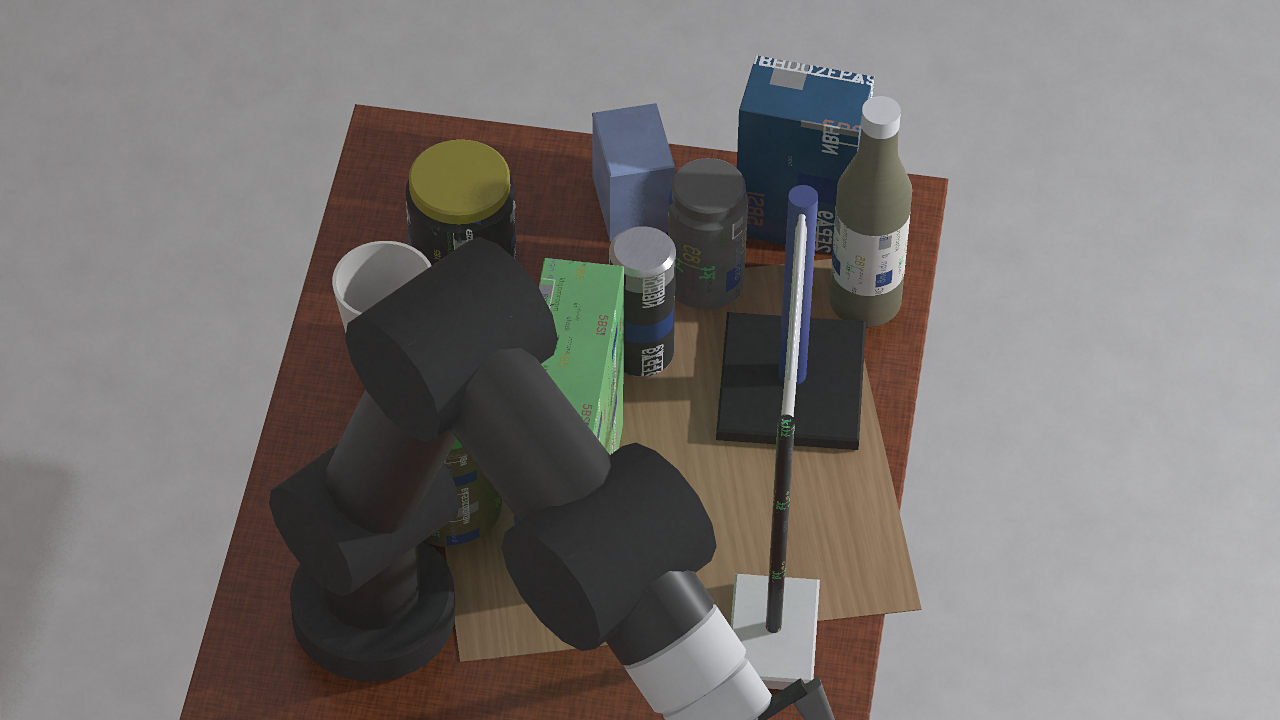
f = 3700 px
Input: how about the can at (x=646, y=298), is it farther than 6 m from the camera
Output: No.
Input: Is it the case that pixel (x=628, y=499) is closer to the camera than the bottle at (x=872, y=222)?
Output: Yes.
Input: How far off is the block at (x=632, y=168) from whoever took this picture, in m? Answer in a sentence.
Output: From the viewpoint of this photo, the block at (x=632, y=168) is 3.04 m away.
Input: Please tell me the depth of the jar at (x=459, y=199) as seen from the camera. [m] Answer in a sentence.
Output: The camera is separated from the jar at (x=459, y=199) by 3.00 m.
